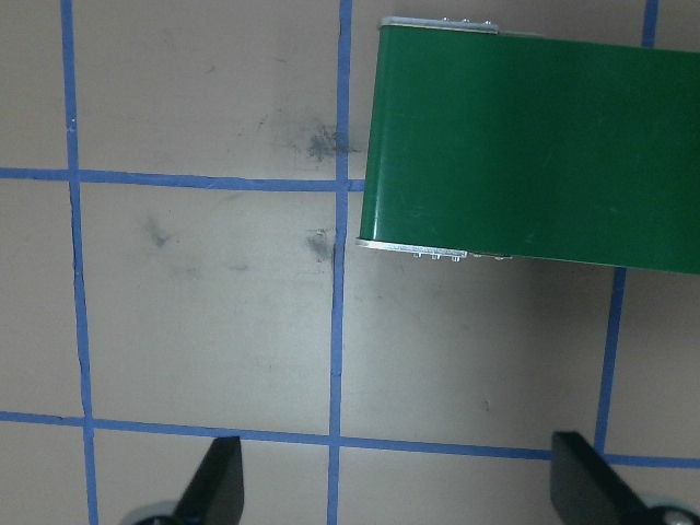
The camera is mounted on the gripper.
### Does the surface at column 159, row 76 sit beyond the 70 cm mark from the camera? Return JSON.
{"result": false}

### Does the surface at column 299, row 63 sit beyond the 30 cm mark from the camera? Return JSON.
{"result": true}

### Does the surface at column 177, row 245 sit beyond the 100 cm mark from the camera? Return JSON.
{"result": false}

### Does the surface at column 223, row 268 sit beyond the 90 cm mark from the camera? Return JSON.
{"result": false}

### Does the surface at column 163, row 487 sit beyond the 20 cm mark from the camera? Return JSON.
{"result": true}

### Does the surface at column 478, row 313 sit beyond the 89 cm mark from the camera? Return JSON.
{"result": false}

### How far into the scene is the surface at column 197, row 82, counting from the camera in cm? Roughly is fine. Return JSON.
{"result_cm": 44}

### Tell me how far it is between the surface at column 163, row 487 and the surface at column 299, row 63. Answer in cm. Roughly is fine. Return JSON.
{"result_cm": 42}

